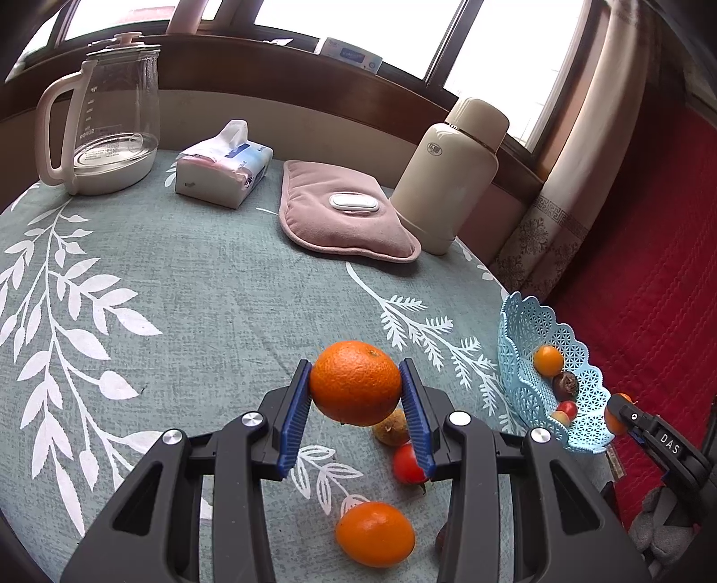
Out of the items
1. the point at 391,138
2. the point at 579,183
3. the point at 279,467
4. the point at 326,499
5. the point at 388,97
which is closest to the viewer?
the point at 279,467

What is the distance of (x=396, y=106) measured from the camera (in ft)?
1.60

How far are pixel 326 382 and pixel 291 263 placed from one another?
0.17 m

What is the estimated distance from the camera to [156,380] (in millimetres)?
130

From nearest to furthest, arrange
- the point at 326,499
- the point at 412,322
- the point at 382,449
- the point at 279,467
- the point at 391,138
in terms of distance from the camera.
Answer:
the point at 279,467 < the point at 326,499 < the point at 382,449 < the point at 412,322 < the point at 391,138

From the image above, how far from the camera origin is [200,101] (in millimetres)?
355

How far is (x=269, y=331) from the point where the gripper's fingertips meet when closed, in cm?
8.9

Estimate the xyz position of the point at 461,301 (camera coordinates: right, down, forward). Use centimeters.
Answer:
(13.5, 0.6, 33.3)

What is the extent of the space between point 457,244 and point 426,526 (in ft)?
1.49

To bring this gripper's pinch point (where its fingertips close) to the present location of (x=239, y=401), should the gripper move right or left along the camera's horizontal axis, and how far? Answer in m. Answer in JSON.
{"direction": "left", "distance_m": 0.070}

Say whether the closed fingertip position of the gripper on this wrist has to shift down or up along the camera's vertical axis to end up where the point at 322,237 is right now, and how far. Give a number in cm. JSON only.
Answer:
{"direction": "up", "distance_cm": 9.5}

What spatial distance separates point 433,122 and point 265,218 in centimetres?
48.9

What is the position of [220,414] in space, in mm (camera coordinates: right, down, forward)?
(-79, 69, 137)

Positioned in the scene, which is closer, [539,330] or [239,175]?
[239,175]

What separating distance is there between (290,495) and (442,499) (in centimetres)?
10.3

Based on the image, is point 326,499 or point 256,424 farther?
point 326,499

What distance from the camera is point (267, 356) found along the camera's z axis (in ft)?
0.59

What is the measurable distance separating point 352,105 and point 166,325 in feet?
1.72

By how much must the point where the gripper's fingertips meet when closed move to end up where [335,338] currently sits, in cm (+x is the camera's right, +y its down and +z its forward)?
(-1.5, -0.2, 8.4)

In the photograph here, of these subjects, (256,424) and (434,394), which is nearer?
(256,424)

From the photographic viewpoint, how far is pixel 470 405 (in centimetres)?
21.4

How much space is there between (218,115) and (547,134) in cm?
107.7

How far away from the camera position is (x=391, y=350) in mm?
228

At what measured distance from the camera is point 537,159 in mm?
790

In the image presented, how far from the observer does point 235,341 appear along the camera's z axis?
0.576 feet

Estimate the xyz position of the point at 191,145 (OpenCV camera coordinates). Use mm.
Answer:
(-317, -291, 406)

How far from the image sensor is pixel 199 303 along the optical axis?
0.598 feet
